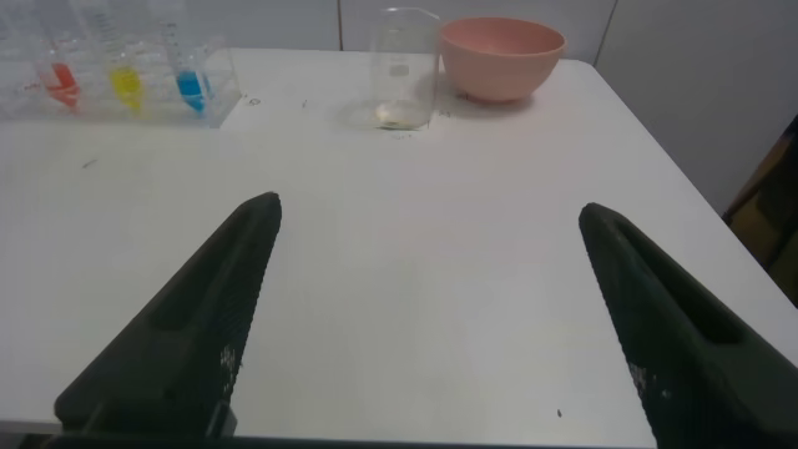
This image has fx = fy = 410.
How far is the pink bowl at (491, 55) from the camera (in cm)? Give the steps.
True size ~ 12.4 cm
Edge pixels: (443, 59), (556, 59)
Apparent size = 556 - 443 = 113 px
Distance = focal length * true size / apparent size = 410 * 12.4 / 113 = 45.0 cm
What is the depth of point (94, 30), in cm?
39.7
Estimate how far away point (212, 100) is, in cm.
44.9
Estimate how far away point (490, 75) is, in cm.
44.5
